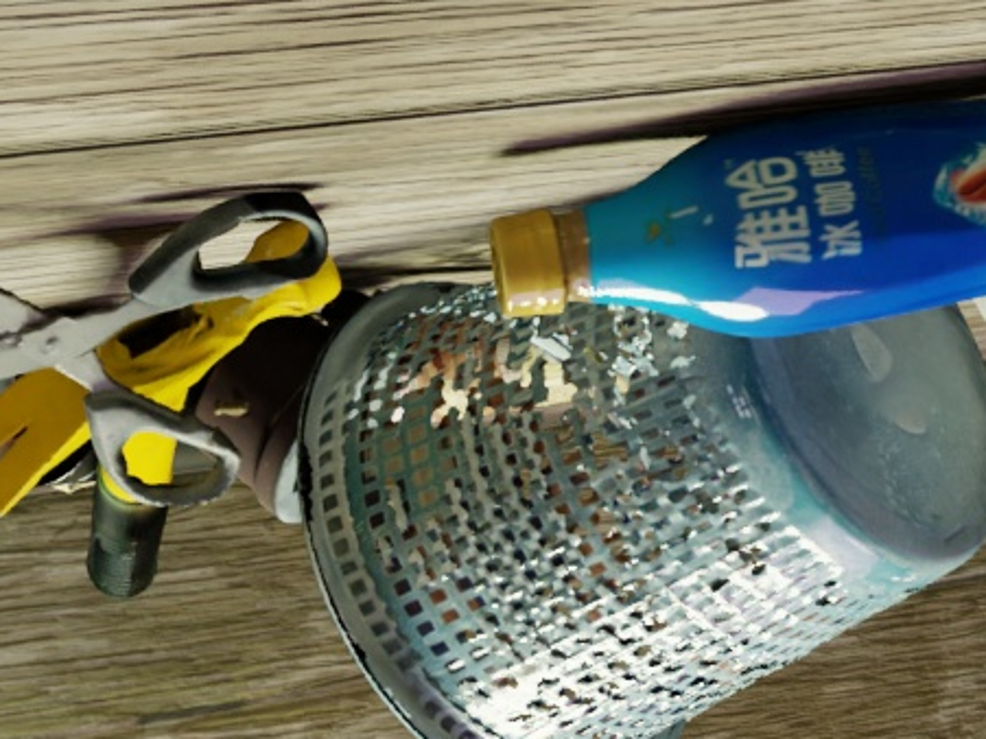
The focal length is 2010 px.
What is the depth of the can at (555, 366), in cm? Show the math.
Edges: (415, 366), (665, 369)
Real span ≈ 11.7 cm
Apparent span = √((665 − 415)² + (369 − 366)²) = 250 px
Distance from the camera = focal length × real span ÷ apparent span = 2010 × 11.7 ÷ 250 = 94.1 cm
